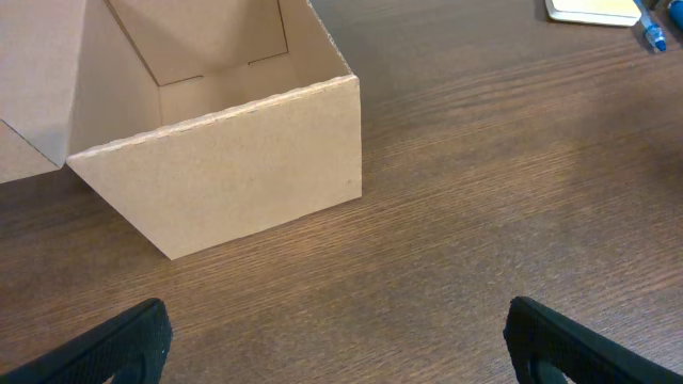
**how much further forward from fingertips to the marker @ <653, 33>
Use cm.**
29.5 cm.

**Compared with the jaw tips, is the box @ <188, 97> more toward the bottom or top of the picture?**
Top.

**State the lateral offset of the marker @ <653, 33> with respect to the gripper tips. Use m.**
Right: 0.300 m.

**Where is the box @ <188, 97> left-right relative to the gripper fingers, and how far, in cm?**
Left: 14.0 cm.

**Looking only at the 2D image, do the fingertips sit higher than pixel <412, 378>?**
Yes.

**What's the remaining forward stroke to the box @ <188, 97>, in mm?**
249 mm.

